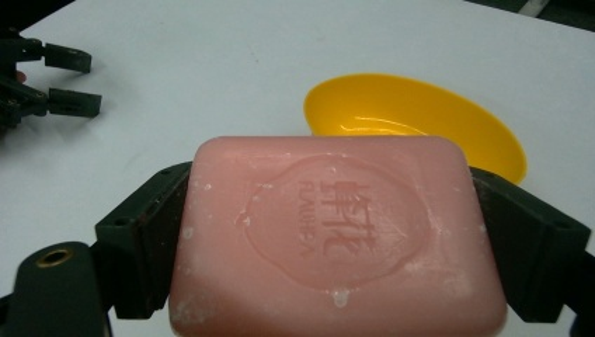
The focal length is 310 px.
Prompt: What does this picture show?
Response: A black robotic gripper holds a pink bar of soap over a white surface, with a yellow dish behind it.

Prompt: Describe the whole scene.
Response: A pink bar of soap with an oval emblem is held between two black gripper jaws in the foreground. Behind it, a shiny yellow dish sits on a pale tabletop. Part of another black gripper is visible at the upper left.

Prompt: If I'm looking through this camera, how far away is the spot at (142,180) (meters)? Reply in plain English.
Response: Roughly 0.251 m.

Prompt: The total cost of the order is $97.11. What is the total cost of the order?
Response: $97.11

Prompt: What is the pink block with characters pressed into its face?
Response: A bar of soap

